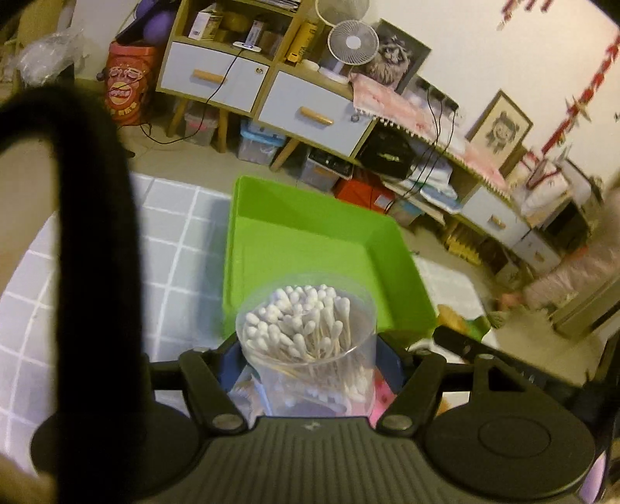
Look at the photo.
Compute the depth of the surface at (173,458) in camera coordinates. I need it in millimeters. The camera is 46 mm from the surface at (173,458).
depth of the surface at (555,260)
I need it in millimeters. Maybe 1319 mm.
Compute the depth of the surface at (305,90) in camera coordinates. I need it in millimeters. Its depth is about 814 mm.
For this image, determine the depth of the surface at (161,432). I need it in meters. The depth is 0.053 m.
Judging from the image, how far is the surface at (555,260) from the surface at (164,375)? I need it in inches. The distance is about 78.9 in.
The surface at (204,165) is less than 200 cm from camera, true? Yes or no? yes
